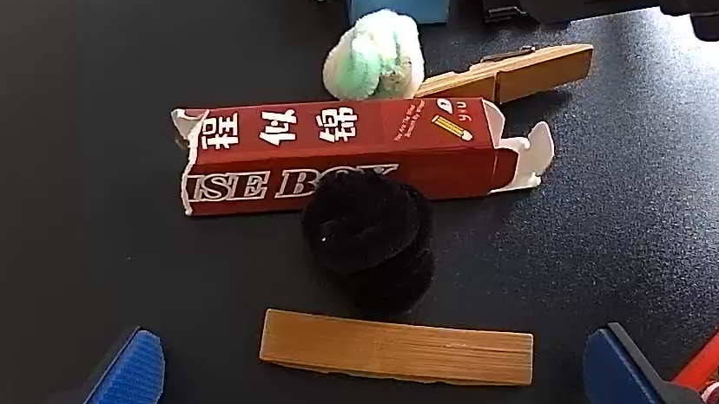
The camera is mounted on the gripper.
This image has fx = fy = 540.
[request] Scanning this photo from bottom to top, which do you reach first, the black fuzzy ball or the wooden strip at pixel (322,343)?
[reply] the wooden strip
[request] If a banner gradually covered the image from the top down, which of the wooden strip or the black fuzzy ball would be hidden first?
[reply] the black fuzzy ball
